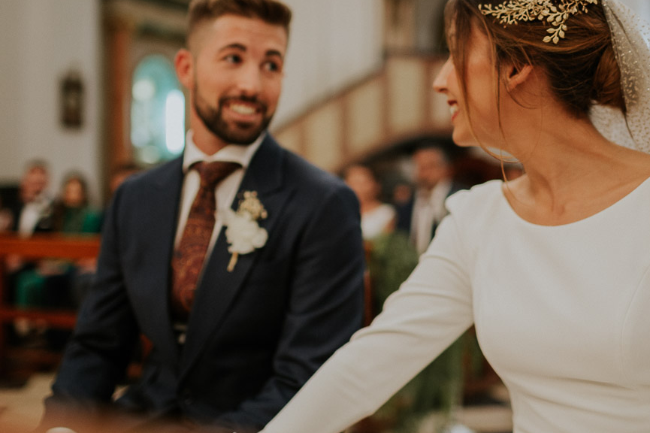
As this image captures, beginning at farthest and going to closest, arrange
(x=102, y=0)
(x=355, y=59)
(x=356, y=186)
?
(x=102, y=0)
(x=355, y=59)
(x=356, y=186)

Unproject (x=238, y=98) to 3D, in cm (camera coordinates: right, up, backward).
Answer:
(-23, 32, -180)

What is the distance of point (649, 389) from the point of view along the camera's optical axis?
1098 millimetres

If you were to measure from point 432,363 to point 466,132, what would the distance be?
8.35 ft

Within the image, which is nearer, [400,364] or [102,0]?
[400,364]

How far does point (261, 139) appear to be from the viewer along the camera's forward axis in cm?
194

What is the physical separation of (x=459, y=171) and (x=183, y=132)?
758 cm

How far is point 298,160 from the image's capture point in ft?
6.36

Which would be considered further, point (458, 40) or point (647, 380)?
point (458, 40)

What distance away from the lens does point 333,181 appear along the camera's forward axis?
6.06ft

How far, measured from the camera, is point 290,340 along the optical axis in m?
1.68

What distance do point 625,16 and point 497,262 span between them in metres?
0.51

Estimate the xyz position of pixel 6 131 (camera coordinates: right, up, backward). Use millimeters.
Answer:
(-5267, 1413, -11175)

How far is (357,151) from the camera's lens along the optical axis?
1015cm

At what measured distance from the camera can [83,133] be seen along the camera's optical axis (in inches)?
469

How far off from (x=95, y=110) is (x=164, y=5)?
356 centimetres

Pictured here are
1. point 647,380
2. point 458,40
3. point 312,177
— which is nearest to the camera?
point 647,380

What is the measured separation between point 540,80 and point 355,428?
9.90 ft

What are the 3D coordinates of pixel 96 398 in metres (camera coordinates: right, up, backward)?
(-0.61, -0.48, -1.81)

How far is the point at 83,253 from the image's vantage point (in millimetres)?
4872

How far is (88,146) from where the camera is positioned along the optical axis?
39.5 feet

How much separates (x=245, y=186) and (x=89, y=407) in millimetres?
695

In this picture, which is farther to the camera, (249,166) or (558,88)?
(249,166)
